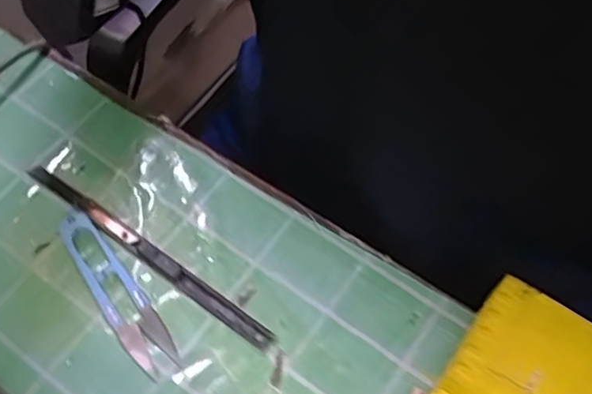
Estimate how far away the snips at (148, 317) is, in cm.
33.2
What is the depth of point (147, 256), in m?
0.340
